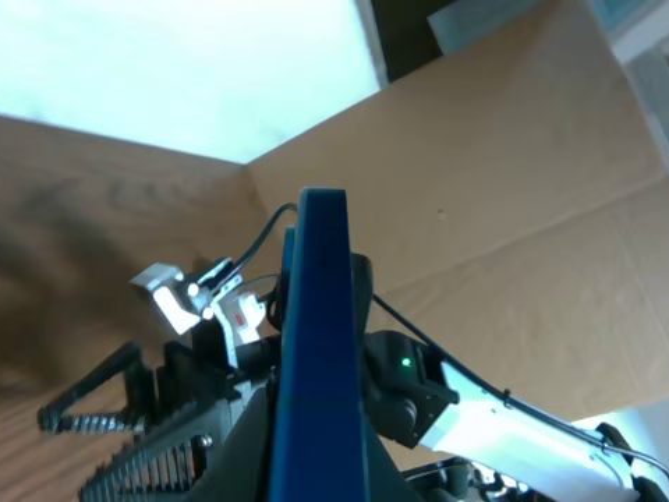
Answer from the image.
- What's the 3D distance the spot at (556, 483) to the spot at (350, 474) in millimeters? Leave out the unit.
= 395
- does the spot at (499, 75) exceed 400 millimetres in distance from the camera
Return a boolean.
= True
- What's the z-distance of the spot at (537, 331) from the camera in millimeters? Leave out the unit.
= 958
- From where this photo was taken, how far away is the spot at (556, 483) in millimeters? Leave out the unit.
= 376
